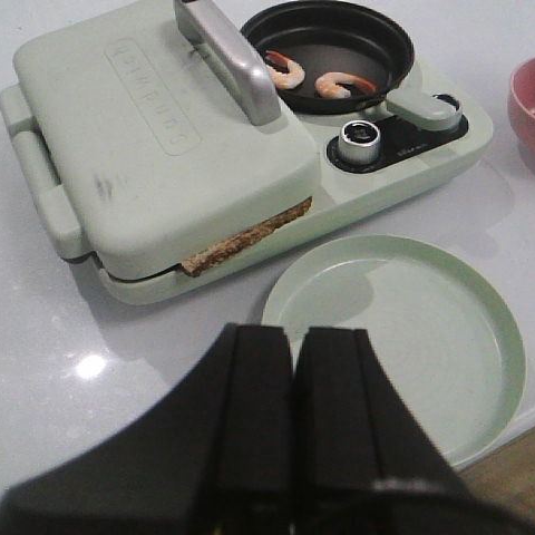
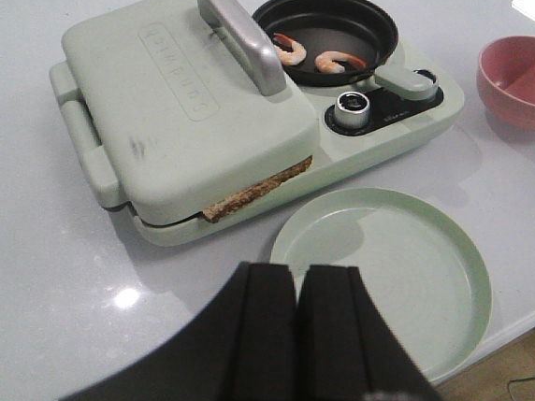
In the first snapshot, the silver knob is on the right.
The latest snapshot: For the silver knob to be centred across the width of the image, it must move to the left.
